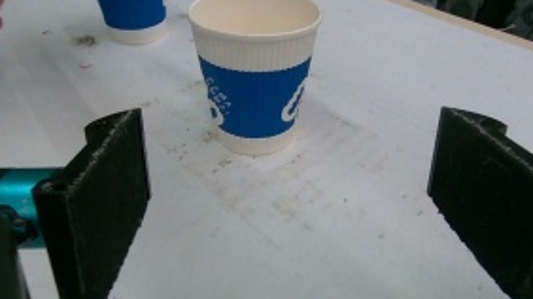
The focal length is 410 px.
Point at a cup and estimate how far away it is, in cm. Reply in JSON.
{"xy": [252, 23], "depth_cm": 27.9}
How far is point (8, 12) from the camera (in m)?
0.468
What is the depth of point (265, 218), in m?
0.241
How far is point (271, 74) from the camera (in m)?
0.239
